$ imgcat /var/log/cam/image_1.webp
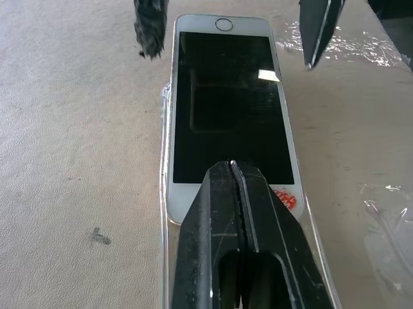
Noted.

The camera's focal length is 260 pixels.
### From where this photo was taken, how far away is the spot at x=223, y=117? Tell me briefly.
Somewhere near 120 mm.

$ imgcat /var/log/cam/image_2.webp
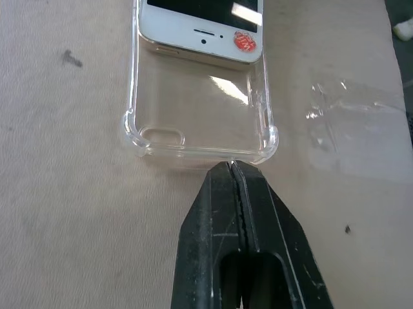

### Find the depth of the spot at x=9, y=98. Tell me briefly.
Approximately 89 mm.

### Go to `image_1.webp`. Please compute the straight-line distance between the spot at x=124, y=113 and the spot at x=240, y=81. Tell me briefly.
approx 63 mm

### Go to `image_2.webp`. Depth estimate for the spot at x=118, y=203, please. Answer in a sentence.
The spot at x=118, y=203 sits about 90 mm away.

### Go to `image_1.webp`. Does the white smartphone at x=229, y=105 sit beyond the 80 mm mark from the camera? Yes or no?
Yes

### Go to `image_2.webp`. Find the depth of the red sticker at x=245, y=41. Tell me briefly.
About 122 mm.

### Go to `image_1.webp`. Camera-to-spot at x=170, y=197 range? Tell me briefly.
Roughly 101 mm from the viewpoint.

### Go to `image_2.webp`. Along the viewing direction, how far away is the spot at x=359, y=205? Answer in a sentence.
The depth is 122 mm.

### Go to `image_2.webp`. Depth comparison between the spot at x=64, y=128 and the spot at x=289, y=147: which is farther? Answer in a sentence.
The spot at x=289, y=147, it's more distant.

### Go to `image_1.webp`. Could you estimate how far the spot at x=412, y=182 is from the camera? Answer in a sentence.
The depth is 126 mm.

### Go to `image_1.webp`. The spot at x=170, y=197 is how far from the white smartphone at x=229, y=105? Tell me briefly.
About 53 mm apart.

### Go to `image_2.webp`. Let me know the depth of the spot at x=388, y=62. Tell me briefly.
166 mm, roughly.

